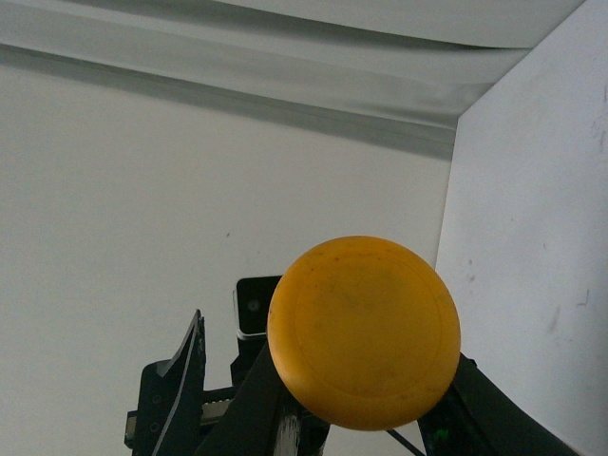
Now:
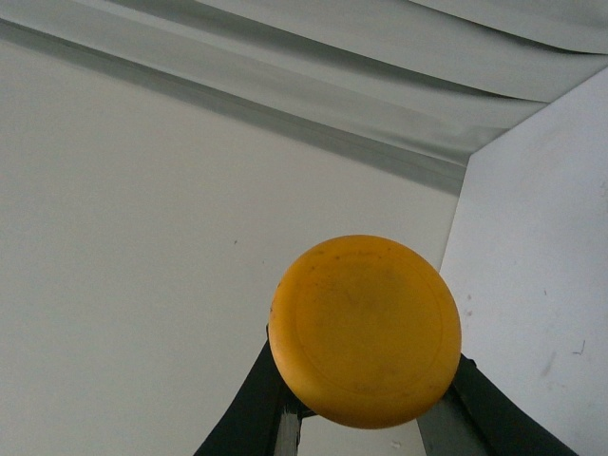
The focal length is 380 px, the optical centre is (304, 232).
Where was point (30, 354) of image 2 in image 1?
[39, 369]
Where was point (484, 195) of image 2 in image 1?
[476, 155]
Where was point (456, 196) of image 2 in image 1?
[448, 161]
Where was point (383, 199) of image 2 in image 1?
[374, 174]
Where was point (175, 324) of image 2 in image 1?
[178, 323]
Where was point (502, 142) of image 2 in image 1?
[489, 99]
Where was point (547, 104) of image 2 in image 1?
[530, 49]
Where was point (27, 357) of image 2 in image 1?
[36, 372]
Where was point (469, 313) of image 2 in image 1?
[472, 278]
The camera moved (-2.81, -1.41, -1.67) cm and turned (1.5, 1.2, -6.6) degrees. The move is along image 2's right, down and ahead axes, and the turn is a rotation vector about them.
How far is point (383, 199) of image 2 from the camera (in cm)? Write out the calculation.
Match in image 1: (374, 174)
Lens distortion: small
Without the rotation = (374, 174) rotated by (-1.5, -1.2, 6.6) degrees = (371, 192)
Disparity in x = 371 - 383 = -12 px
Pixels from centre = 371 - 304 = 67 px
Depth = (focal length × move right - pixels from centre × move ahead) / disparity = (380 × (-2.81) - 67 × (-1.67)) / (-12) = (-1067.8 - (-111.89)) / (-12) = -955.91 / (-12) = 79.7 cm
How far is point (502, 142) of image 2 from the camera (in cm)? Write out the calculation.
Match in image 1: (489, 99)
Lens distortion: small
Without the rotation = (489, 99) rotated by (-1.5, -1.2, 6.6) degrees = (491, 133)
Disparity in x = 491 - 502 = -11 px
Pixels from centre = 491 - 304 = 187 px
Depth = (focal length × move right - pixels from centre × move ahead) / disparity = (380 × (-2.81) - 187 × (-1.67)) / (-11) = (-1067.8 - (-312.29)) / (-11) = -755.51 / (-11) = 68.7 cm
